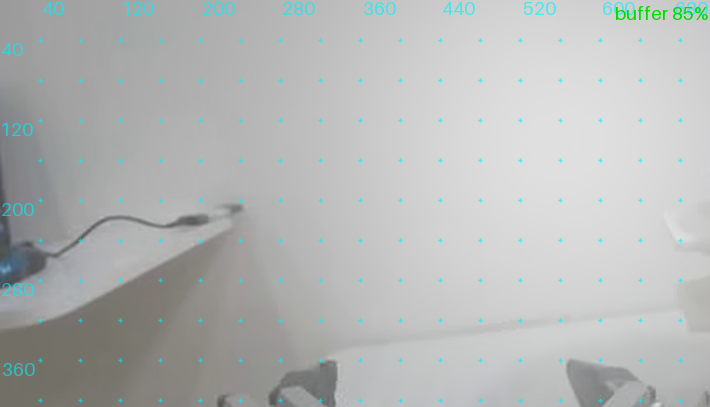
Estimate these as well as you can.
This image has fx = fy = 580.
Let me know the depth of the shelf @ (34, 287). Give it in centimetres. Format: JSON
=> {"answer_cm": 54.9}
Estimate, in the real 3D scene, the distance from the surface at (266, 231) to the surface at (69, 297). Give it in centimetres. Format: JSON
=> {"answer_cm": 30.5}
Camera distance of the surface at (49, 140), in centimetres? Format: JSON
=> {"answer_cm": 82.3}
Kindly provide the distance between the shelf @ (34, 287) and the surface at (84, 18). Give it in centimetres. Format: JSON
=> {"answer_cm": 38.7}
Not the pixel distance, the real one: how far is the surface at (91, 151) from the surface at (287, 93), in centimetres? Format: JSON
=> {"answer_cm": 28.4}
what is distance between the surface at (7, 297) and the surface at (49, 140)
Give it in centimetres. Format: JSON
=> {"answer_cm": 35.5}
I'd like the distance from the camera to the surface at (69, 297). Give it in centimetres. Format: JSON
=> {"answer_cm": 50.2}
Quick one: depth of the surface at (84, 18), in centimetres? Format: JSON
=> {"answer_cm": 77.8}
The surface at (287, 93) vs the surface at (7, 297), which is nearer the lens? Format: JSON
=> {"answer": "surface at (7, 297)"}
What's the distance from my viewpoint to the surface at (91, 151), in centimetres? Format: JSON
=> {"answer_cm": 81.2}
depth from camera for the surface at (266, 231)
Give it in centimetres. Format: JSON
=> {"answer_cm": 77.9}
